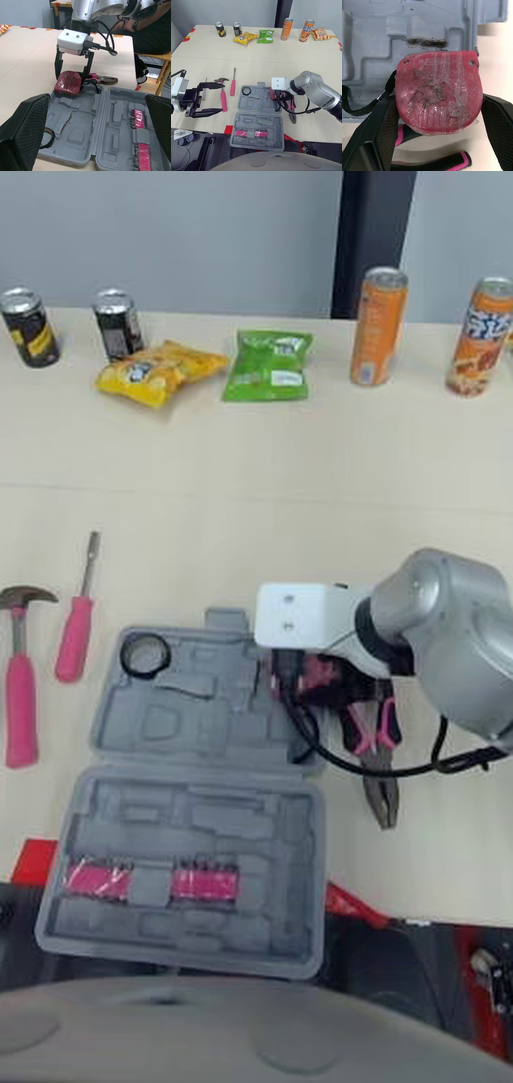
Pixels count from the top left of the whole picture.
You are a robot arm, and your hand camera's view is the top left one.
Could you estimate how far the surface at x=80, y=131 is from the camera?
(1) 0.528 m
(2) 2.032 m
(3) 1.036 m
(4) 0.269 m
4
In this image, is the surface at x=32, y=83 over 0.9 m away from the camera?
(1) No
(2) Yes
1
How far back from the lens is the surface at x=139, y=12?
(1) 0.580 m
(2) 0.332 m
2
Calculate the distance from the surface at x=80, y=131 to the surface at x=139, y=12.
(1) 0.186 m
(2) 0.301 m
2
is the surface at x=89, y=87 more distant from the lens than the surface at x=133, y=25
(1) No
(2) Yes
1
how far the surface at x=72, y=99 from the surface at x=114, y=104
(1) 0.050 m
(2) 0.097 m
2
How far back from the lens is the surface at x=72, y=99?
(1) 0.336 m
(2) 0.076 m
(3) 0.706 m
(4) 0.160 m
1
